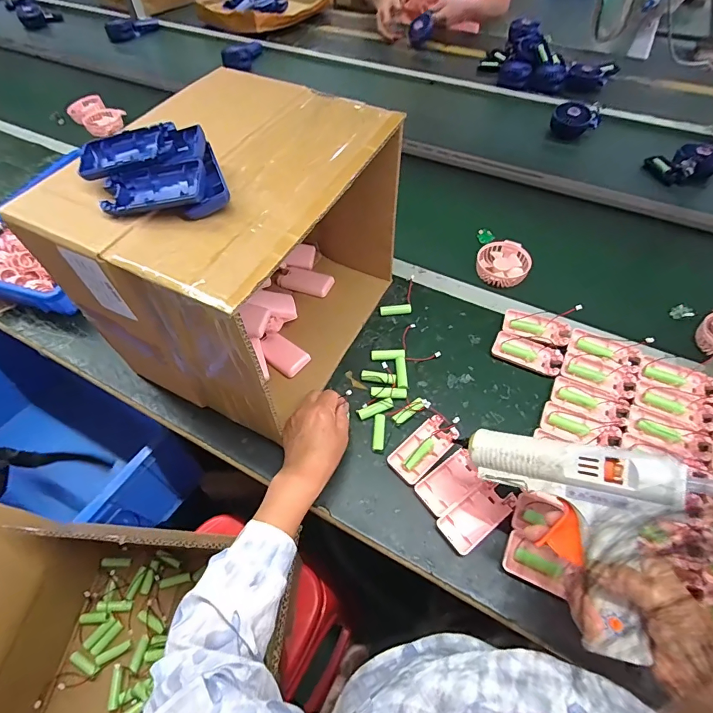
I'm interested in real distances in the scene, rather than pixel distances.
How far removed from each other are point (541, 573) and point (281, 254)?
1.391 ft

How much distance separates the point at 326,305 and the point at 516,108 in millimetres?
830

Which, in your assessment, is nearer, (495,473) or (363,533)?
(495,473)

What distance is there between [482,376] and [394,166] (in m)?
0.308

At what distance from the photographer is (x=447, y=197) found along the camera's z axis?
107.2cm

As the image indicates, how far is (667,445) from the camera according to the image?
1.695 feet

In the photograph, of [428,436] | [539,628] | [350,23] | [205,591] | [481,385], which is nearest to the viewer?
[205,591]

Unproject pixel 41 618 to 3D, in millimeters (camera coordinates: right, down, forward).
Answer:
(-439, 366, 569)

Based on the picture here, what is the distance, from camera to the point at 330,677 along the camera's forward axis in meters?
0.832

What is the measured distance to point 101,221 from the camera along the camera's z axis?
0.367m

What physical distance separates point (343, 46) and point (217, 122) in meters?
1.134

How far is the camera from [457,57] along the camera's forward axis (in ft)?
4.131

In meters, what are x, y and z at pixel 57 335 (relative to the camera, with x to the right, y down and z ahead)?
(-0.481, -0.034, 0.656)

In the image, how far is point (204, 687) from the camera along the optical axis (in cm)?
28.6

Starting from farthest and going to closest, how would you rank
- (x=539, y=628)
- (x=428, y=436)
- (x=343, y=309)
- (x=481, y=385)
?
(x=343, y=309) > (x=481, y=385) > (x=428, y=436) > (x=539, y=628)

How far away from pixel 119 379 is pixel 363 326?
371 millimetres

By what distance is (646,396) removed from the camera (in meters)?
0.552

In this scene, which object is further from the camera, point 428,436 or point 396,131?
point 428,436

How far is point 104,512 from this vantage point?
665mm

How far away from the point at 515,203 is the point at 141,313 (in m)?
0.866

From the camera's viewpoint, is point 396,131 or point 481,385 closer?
point 396,131

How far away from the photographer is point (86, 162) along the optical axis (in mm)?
387

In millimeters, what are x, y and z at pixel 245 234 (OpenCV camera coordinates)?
(-99, -109, 365)
